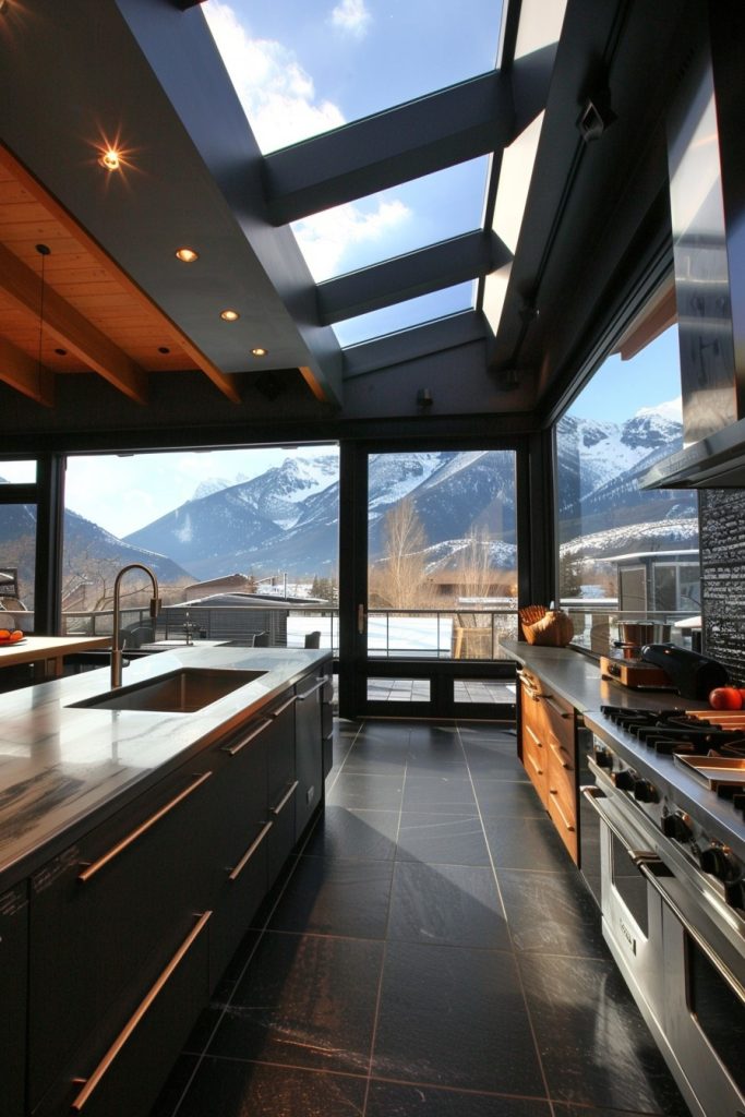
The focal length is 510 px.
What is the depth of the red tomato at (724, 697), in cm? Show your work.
Endpoints: (709, 698), (744, 698)
True size ≈ 10.4 cm
Apparent size = 744 - 709 = 35 px
Depth = focal length * true size / apparent size = 510 * 10.4 / 35 = 151.5 cm
